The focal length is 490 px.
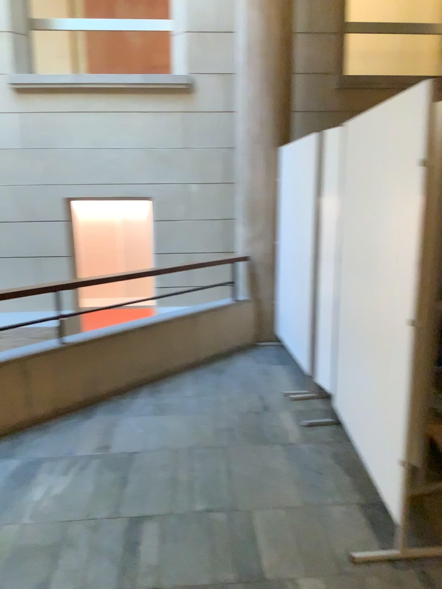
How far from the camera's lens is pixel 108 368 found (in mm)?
3824

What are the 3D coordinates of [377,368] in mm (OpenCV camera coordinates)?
(689, 351, 2141)

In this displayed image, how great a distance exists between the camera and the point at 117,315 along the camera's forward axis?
13.3 ft

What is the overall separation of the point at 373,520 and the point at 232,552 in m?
0.69

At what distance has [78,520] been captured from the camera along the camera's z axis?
2.35 metres

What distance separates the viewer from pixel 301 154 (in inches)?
143

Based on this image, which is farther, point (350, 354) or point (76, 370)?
point (76, 370)

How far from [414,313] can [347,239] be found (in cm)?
52

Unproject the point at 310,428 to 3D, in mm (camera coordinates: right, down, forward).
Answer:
(589, 910, 3178)

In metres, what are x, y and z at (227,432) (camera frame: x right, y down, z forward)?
(0.05, 0.93, 3.15)

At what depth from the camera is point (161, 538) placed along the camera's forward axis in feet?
7.29

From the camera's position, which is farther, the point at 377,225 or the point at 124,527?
the point at 124,527

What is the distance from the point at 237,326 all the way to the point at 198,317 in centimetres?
51

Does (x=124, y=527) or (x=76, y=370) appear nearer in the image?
(x=124, y=527)

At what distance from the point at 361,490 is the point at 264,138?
3265 mm

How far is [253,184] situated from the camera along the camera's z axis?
4.69 meters

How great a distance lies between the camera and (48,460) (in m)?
2.86

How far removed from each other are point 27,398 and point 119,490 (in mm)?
1176

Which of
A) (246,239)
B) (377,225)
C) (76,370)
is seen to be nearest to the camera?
(377,225)

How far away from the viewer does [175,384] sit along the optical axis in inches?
157

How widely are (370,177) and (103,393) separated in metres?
2.60

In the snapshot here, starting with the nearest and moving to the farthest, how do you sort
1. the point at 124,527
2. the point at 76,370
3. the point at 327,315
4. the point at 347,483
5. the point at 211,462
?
the point at 124,527
the point at 347,483
the point at 211,462
the point at 327,315
the point at 76,370

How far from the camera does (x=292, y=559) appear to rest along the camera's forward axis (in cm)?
210
